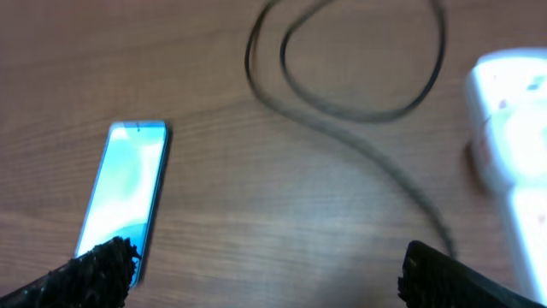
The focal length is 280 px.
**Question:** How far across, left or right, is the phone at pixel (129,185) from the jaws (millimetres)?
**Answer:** left by 146

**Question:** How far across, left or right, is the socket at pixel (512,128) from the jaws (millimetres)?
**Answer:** right by 155

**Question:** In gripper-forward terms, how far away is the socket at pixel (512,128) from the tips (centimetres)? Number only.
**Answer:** 9.6

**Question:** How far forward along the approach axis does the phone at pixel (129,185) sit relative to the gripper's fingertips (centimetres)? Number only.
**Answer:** 17.0

